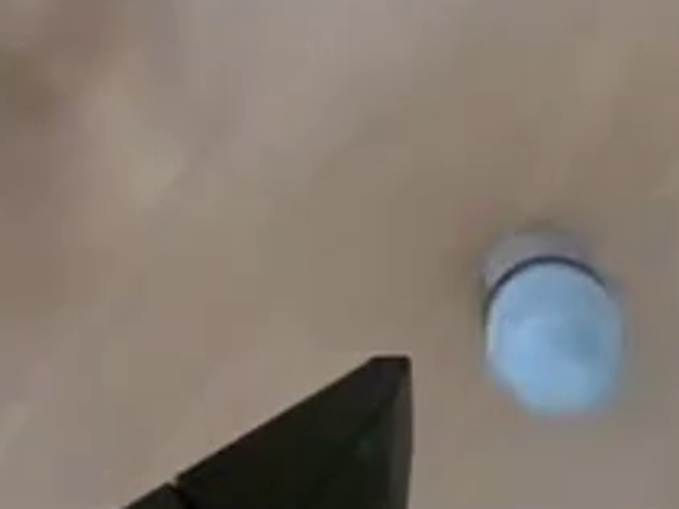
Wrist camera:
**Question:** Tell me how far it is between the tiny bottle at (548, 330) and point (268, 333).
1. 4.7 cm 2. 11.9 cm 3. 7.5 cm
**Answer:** 1. 4.7 cm

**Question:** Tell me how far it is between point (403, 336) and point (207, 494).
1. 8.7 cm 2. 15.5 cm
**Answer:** 1. 8.7 cm

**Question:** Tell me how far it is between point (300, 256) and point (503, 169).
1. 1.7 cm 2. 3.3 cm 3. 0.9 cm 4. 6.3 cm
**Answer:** 2. 3.3 cm

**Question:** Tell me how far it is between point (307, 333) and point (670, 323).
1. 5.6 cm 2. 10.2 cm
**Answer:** 1. 5.6 cm

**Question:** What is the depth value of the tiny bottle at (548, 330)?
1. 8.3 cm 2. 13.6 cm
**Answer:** 2. 13.6 cm

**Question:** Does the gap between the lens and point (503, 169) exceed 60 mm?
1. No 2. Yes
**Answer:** 2. Yes

